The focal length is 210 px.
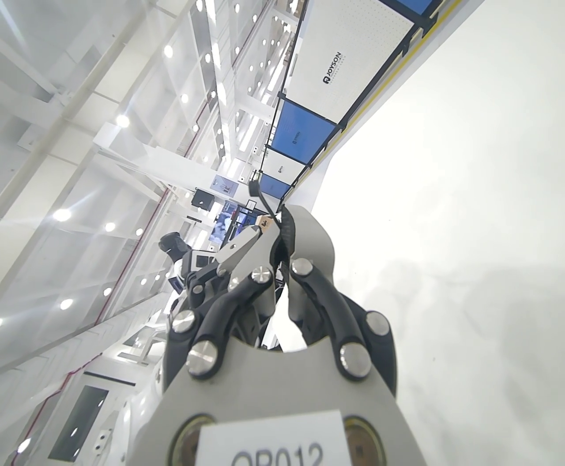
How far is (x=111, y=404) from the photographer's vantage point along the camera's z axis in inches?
171.51

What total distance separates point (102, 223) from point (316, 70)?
4927 millimetres

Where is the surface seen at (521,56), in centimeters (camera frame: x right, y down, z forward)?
(21.8, -15.2, 18.3)

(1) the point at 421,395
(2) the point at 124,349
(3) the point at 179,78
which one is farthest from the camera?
(2) the point at 124,349

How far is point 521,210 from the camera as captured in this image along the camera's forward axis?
14.0cm

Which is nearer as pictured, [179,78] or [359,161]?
[359,161]

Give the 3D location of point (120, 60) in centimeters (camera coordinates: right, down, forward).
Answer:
(-271.2, -261.2, 320.6)

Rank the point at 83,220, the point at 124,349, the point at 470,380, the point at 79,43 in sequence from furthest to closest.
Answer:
the point at 124,349, the point at 83,220, the point at 79,43, the point at 470,380

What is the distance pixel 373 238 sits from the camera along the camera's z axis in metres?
0.286

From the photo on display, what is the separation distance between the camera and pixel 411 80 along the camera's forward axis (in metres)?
0.372

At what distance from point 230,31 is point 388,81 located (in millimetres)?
4592

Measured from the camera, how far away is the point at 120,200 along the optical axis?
4324mm

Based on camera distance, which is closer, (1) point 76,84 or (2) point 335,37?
(2) point 335,37

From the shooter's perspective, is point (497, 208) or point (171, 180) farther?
point (171, 180)

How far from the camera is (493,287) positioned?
138 mm

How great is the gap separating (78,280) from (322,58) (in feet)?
19.543

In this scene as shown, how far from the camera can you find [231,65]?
16.328 ft

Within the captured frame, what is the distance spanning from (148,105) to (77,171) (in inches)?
69.66

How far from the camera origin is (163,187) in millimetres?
5239

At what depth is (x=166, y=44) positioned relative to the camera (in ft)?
11.629

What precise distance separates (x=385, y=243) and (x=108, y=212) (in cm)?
551.7

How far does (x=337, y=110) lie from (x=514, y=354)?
311.9cm

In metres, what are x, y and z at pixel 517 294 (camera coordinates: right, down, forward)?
(0.145, 0.046, 0.125)
